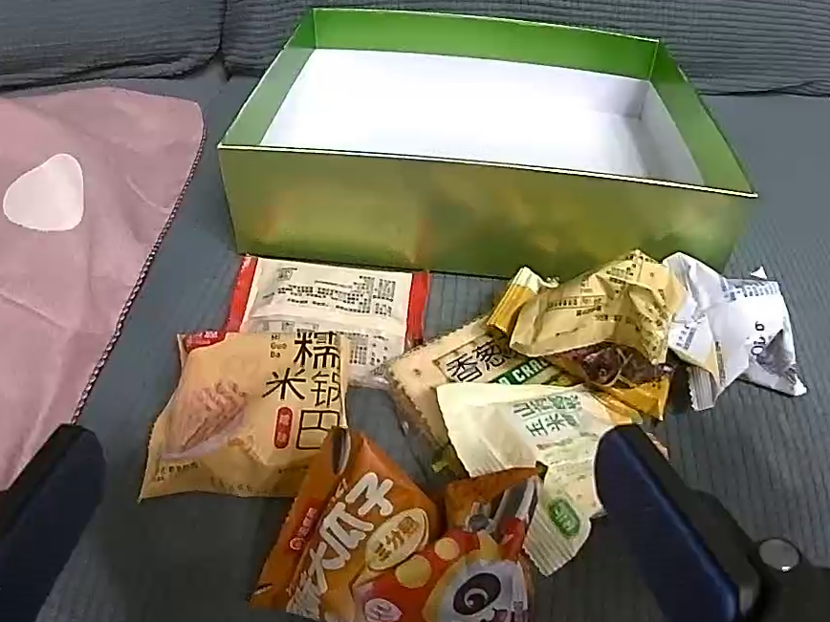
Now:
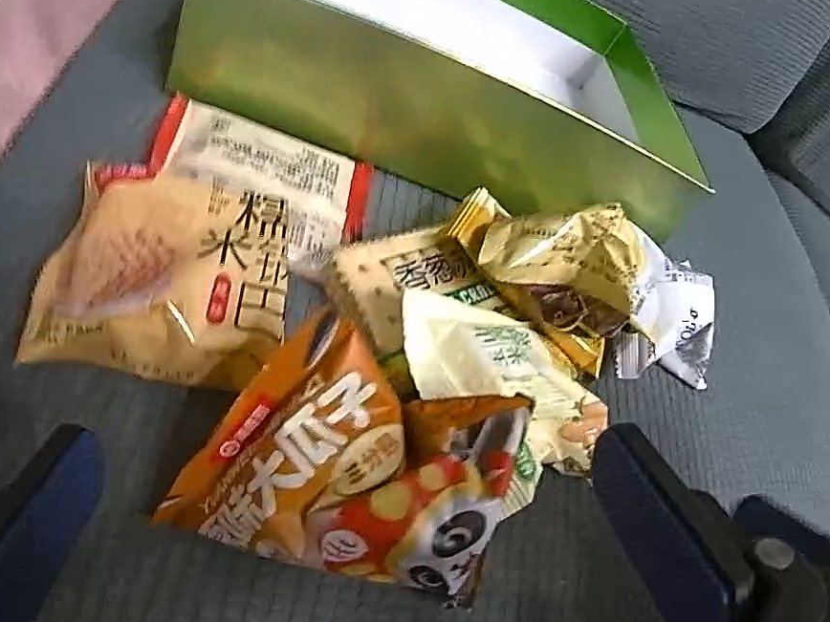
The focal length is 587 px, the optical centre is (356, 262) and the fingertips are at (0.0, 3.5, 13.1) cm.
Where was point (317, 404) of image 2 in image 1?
[346, 502]
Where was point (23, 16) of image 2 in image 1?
[109, 214]
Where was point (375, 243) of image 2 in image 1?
[428, 345]
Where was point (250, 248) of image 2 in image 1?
[304, 381]
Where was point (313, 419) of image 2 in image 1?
[345, 514]
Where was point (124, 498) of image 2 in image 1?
[234, 588]
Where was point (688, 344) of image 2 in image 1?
[767, 356]
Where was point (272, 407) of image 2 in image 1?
[318, 508]
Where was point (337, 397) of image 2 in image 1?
[361, 494]
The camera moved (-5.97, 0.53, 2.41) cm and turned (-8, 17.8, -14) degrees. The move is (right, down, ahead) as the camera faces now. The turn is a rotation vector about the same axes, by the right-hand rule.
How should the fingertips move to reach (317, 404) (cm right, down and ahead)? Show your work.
Same point in image 1: (346, 502)
Lens distortion: small
With the camera's turn undone = (346, 502) rotated by (8, -17.8, 14) degrees = (112, 392)
Parallax in x = 112 - 317 = -205 px
Pixels from centre = 112 - 356 = -244 px
Depth = (focal length * move right - pixels from centre * move ahead) / parallax = (587 * (-5.97) - (-244) * 2.41) / (-205) = (-3504.39 - (-588.04)) / (-205) = -2916.35 / (-205) = 14.2 cm
Right of the camera = (x - centre x) * depth / focal length = (317 - 356) * 14.2 / 587 = -0.9 cm
Down from the camera = (y - centre y) * depth / focal length = (404 - 262) * 14.2 / 587 = 3.4 cm
Offset = (right, down, depth) - fingertips = (-0.9, 3.4, 14.2) - (0.0, 3.5, 13.1) = (-0.9, -0.1, 1.1) cm
Would closing now pinch that exact spot? maybe
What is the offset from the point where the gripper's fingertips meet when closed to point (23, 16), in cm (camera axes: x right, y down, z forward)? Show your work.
Same point in image 1: (109, 214)
Lens distortion: too large to triangulate
Estimated depth ≈ 24.2 cm
Right of the camera ≈ -16.8 cm
Down from the camera ≈ -12.4 cm
Offset = (right, down, depth) - fingertips = (-16.8, -12.4, 24.2) - (0.0, 3.5, 13.1) = (-16.8, -15.9, 11.1) cm
Would closing now pinch that exact spot? no
